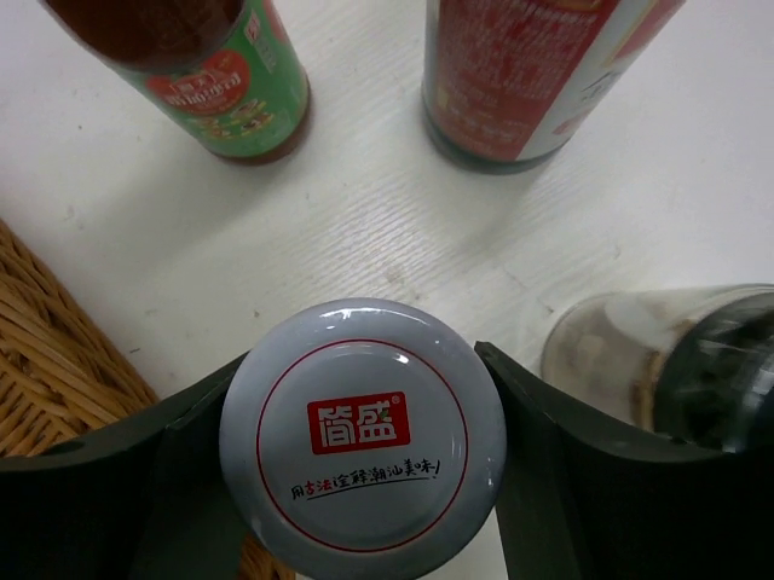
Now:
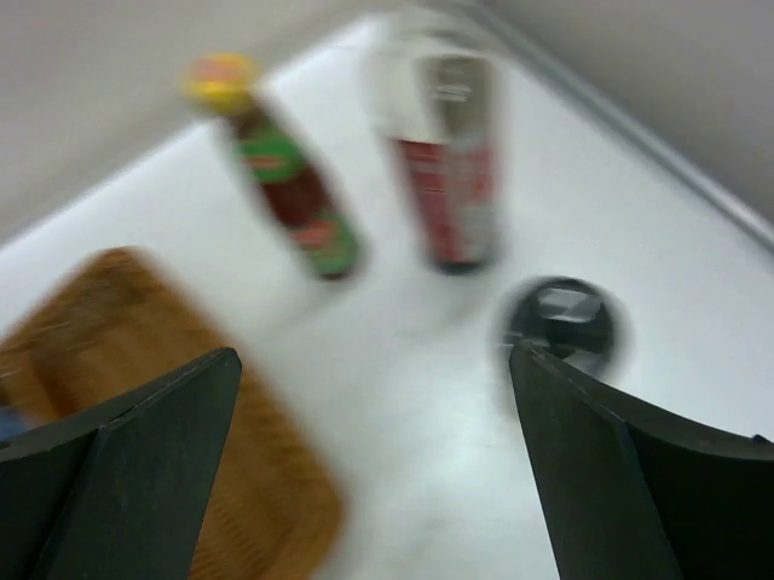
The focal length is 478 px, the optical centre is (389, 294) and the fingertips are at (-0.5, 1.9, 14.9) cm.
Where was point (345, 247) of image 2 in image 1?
[275, 104]
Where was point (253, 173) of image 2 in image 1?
out of view
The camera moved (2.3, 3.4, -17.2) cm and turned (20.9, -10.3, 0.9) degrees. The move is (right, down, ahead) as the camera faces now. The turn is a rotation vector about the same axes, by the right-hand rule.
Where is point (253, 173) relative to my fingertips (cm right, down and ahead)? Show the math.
Same point in image 1: out of view, so can't triangulate
Estimated depth ≈ 27.3 cm
Right of the camera = (x - centre x) × depth / focal length = (253 - 389) × 27.3 / 478 = -7.8 cm
Down from the camera = (y - centre y) × depth / focal length = (173 - 294) × 27.3 / 478 = -6.9 cm
Offset = (right, down, depth) - fingertips = (-7.8, -6.9, 27.3) - (-0.5, 1.9, 14.9) = (-7.3, -8.8, 12.4) cm
Between the fingers? no
